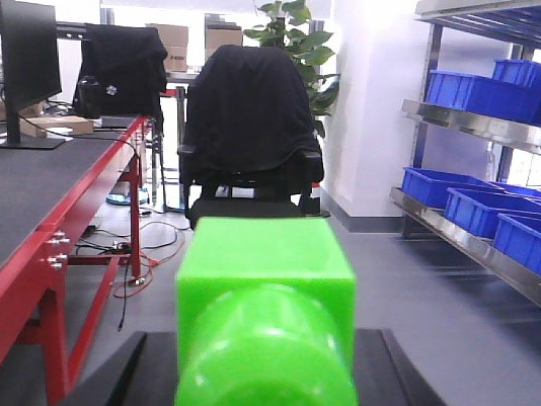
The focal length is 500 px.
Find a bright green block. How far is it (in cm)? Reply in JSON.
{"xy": [266, 399], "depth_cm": 7.5}
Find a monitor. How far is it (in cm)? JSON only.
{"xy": [27, 24], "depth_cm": 160.9}
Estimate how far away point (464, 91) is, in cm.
241.2
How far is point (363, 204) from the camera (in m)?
3.24
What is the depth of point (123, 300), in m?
2.30
